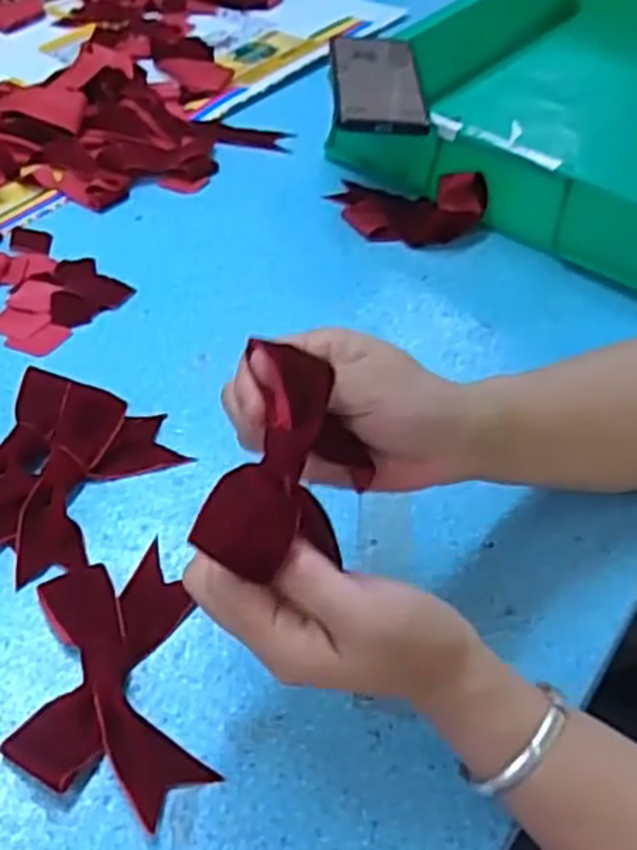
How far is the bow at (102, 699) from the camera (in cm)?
43.4
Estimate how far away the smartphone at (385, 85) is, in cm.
74.1
